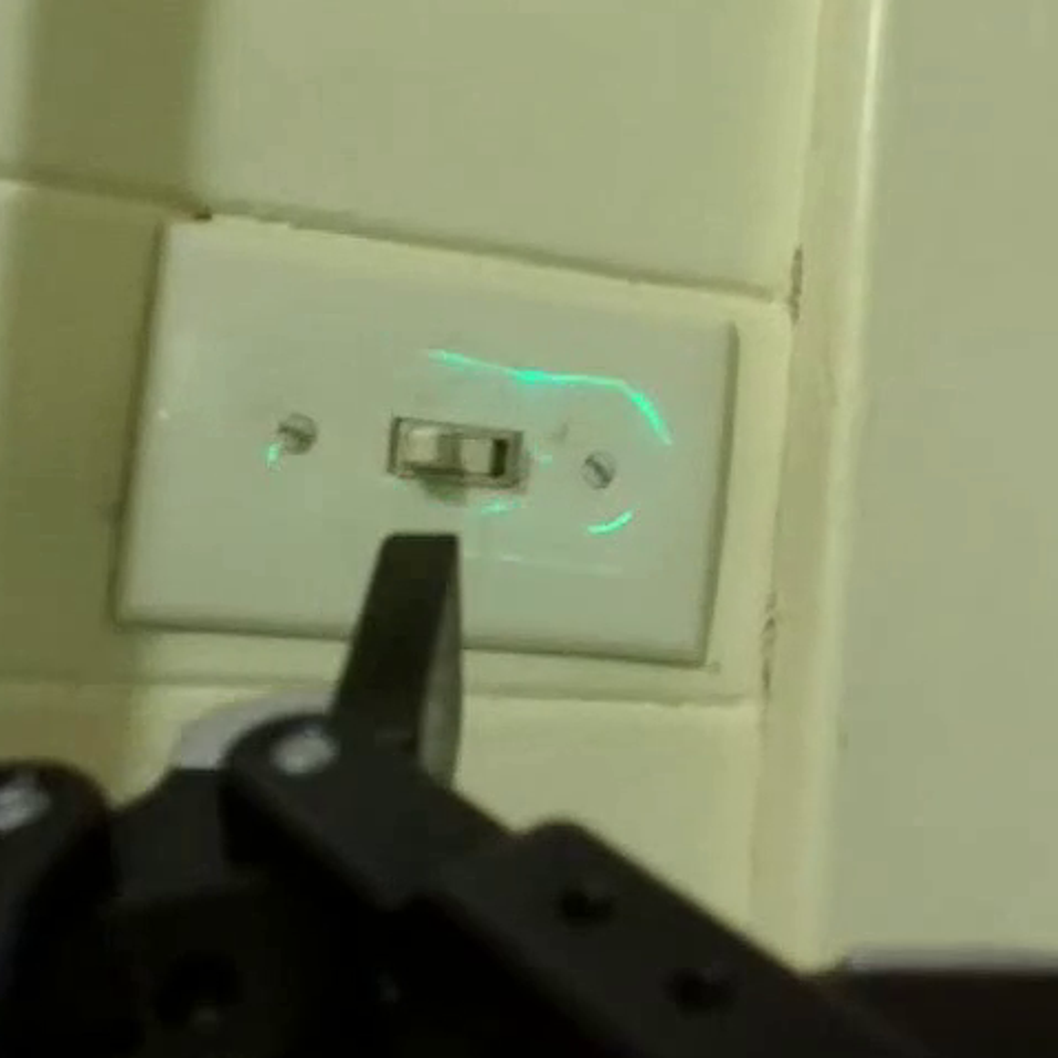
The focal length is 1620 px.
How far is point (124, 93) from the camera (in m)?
0.283
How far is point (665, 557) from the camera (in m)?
0.322
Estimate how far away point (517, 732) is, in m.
0.310
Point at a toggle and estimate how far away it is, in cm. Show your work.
Position in the image: (456, 456)
Opposite edges: (388, 446), (522, 463)
Apparent size = √((522 − 388)² + (463 − 446)²) = 135 px
Actual size ≈ 2.6 cm
Distance = focal length × actual size / apparent size = 1620 × 2.6 / 135 = 31.2 cm
